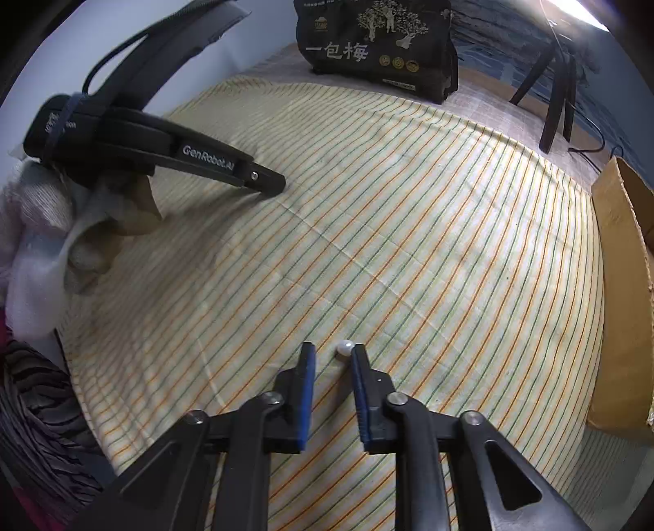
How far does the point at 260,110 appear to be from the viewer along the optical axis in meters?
0.25

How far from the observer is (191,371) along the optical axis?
14.0 centimetres

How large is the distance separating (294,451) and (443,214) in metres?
0.16

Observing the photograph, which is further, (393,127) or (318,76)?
(318,76)

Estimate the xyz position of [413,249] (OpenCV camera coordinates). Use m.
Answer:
(0.053, -0.022, 0.150)

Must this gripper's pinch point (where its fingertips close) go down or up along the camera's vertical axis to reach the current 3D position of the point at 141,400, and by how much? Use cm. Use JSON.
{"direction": "down", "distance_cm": 5.1}

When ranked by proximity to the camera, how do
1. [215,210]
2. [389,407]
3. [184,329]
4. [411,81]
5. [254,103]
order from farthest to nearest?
[254,103], [411,81], [215,210], [184,329], [389,407]

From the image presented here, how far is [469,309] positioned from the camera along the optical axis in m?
0.13

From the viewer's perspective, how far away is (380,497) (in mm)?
96

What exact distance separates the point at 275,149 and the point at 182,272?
0.14 m

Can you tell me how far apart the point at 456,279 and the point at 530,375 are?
7.8cm

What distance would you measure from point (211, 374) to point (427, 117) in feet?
0.99

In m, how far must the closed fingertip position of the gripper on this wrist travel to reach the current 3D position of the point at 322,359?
0.007

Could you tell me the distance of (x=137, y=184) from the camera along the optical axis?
0.324ft

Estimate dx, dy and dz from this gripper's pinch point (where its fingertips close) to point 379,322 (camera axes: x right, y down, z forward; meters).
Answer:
(0.027, -0.015, 0.007)

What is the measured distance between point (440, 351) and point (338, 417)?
2.56 inches

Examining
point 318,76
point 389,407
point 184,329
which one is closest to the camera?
point 389,407

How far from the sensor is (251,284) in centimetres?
15.8

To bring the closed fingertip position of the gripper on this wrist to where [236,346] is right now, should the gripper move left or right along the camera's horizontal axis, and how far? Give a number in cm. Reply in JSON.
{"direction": "left", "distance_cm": 5.7}

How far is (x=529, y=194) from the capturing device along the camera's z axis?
0.16m

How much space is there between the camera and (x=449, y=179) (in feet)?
0.56

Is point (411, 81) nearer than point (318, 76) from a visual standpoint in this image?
Yes

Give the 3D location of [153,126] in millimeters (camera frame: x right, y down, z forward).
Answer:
(-66, -59, 63)

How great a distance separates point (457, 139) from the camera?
189 mm

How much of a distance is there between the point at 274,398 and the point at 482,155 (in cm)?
24.6

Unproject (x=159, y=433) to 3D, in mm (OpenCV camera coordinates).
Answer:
(-118, 105, 124)

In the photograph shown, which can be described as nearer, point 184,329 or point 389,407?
point 389,407
